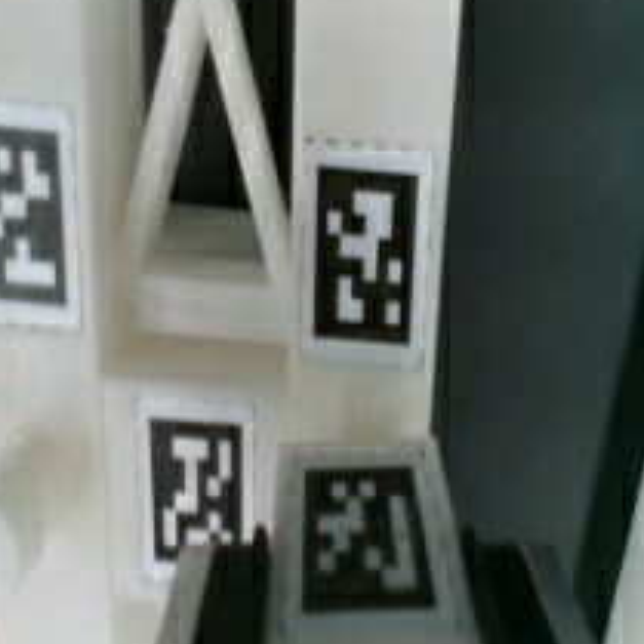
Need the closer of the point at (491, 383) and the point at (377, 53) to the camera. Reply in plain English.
Comparing how far the point at (491, 383) and the point at (377, 53) are from the camera, the nearer is the point at (377, 53).
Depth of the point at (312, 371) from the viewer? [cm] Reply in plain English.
Along the camera's viewing axis, the point at (312, 371) is 10.5 centimeters out.
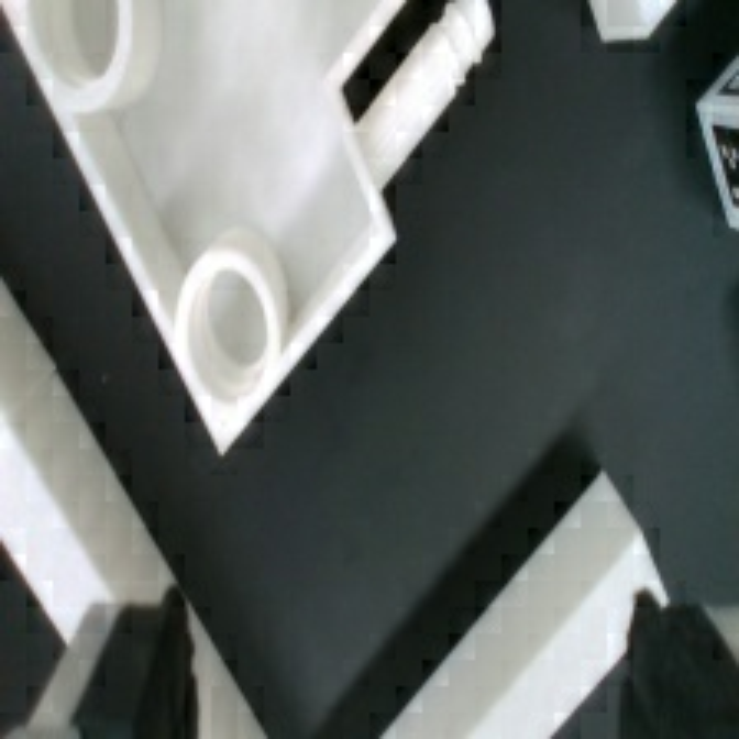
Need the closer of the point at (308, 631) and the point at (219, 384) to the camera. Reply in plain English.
Comparing how far the point at (308, 631) and the point at (219, 384) are from the camera, the nearer is the point at (219, 384).
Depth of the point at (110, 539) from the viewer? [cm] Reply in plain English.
Along the camera's viewing axis, the point at (110, 539) is 19.1 centimeters out.
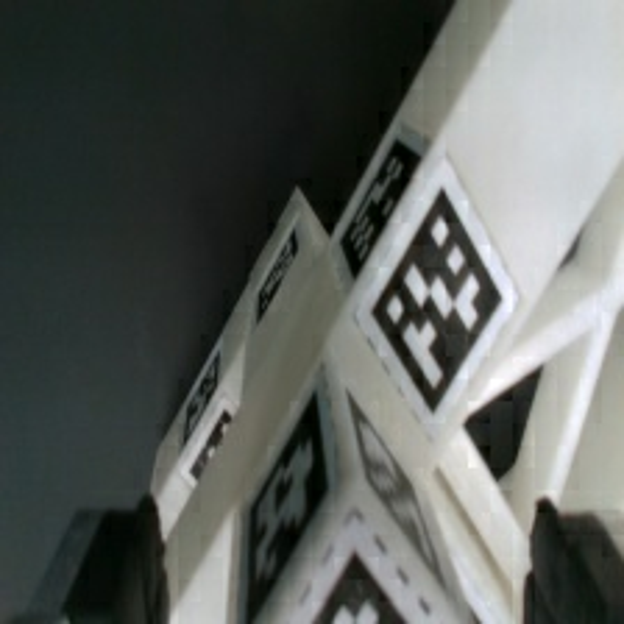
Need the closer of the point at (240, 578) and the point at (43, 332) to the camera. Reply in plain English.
Comparing how far the point at (240, 578) and the point at (43, 332) are from the camera, the nearer is the point at (240, 578).
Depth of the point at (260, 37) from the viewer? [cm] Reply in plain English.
Along the camera's viewing axis, the point at (260, 37) is 17.3 centimeters out.
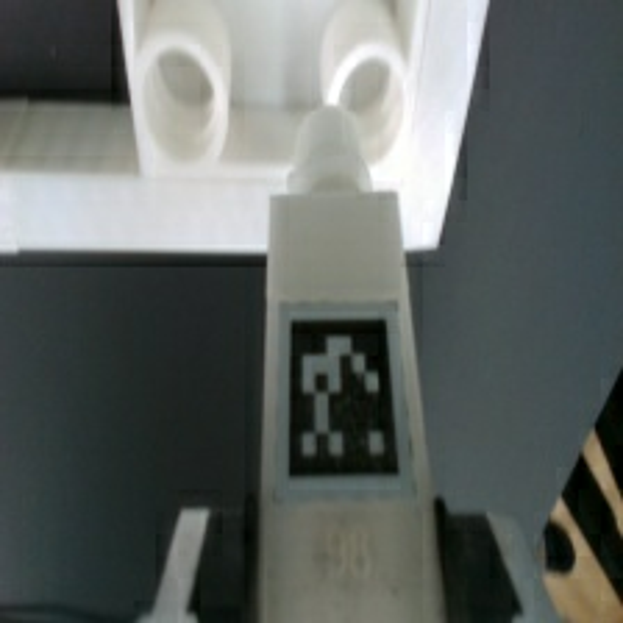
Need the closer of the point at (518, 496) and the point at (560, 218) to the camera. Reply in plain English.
Comparing how far the point at (518, 496) and the point at (560, 218) are from the camera, the nearer is the point at (560, 218).
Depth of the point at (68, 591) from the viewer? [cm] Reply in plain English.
Along the camera's viewing axis, the point at (68, 591) is 33.9 centimeters out.
